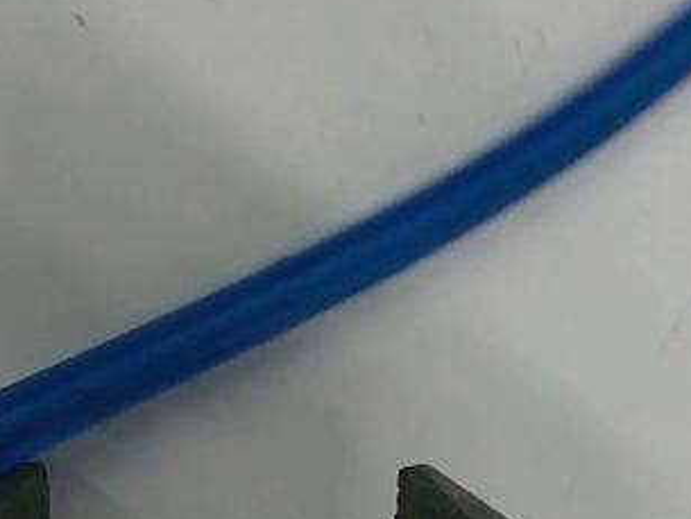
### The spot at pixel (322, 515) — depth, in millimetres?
Maybe 174 mm.

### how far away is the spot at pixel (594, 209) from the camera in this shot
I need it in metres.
The depth is 0.199 m.

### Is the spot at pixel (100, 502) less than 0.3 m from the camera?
Yes.

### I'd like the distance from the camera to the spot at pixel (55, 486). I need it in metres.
About 0.146 m.

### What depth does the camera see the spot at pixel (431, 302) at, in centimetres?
The camera is 18.1 cm from the spot at pixel (431, 302).

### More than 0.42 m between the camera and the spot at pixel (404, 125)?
No.

